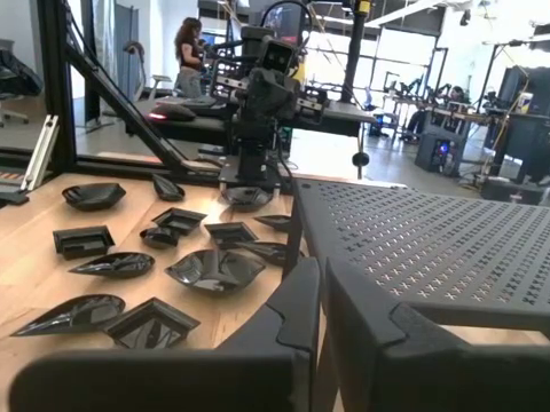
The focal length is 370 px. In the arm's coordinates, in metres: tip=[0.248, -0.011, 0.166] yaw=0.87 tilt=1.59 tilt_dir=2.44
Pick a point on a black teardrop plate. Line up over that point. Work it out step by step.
Black teardrop plate: at (119, 264)
Where the gripper would land: (296, 406)
Gap right in the image ~ -0.178 m
Gap up in the image ~ 0.278 m
Image right, in the arm's axes = (cos(yaw), sin(yaw)) = (cos(0.87), sin(0.87)) = (0.645, 0.764)
Image up, in the arm's axes = (-sin(yaw), cos(yaw)) = (-0.764, 0.645)
Move = gap right * image right + gap up * image up = -0.178 * (0.645, 0.764) + 0.278 * (-0.764, 0.645) = (-0.327, 0.043) m
Goal = tip + move = (0.248, -0.011) + (-0.327, 0.043) = (-0.079, 0.032) m
Distance to move = sqrt((-0.327)**2 + 0.043**2) = 0.330 m
Already lined up (within 0.02 m)? 0.330 >= 0.02, so no
